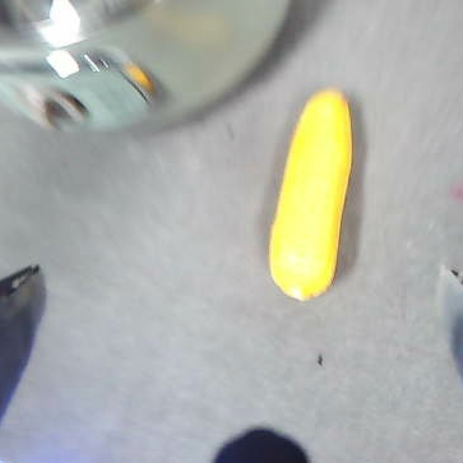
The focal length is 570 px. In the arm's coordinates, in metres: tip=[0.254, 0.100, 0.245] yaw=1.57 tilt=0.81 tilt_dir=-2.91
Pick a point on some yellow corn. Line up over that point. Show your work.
Yellow corn: pixel (304, 242)
Going straight down, the gripper lands at: (340, 369)
Offset right in the image ≈ -0.015 m
Offset up in the image ≈ 0.069 m
Image right, in the arm's axes = (cos(yaw), sin(yaw)) = (cos(1.57), sin(1.57)) = (0.001, 1.000)
Image up, in the arm's axes = (-sin(yaw), cos(yaw)) = (-1.000, 0.001)
Move = offset right × image right + offset up × image up = -0.015 × (0.001, 1.000) + 0.069 × (-1.000, 0.001) = (-0.069, -0.015) m
Target = tip + move = (0.254, 0.100) + (-0.069, -0.015) = (0.185, 0.085) m
Distance to move = √((-0.069)² + (-0.015)²) = 0.071 m
Lined up before the move (within 0.02 m)? 0.071 ≥ 0.02, so no
